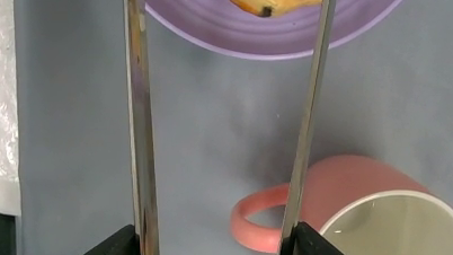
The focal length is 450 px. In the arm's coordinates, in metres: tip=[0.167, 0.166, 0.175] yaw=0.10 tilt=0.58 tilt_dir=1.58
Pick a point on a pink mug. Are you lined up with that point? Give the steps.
Pink mug: pixel (371, 210)
Where the gripper would land: (210, 140)
Gap right in the image ≈ 0.098 m
Gap up in the image ≈ -0.040 m
Image right, in the arm's axes = (cos(yaw), sin(yaw)) = (cos(0.10), sin(0.10)) = (0.995, 0.100)
Image up, in the arm's axes = (-sin(yaw), cos(yaw)) = (-0.100, 0.995)
Move = gap right · image right + gap up · image up = 0.098 · (0.995, 0.100) + (-0.040) · (-0.100, 0.995) = (0.102, -0.030) m
Target = tip + move = (0.167, 0.166) + (0.102, -0.030) = (0.269, 0.136) m
Distance to move = √(0.102² + (-0.030)²) = 0.106 m
Lined up (within 0.02 m)? 0.106 ≥ 0.02, so no
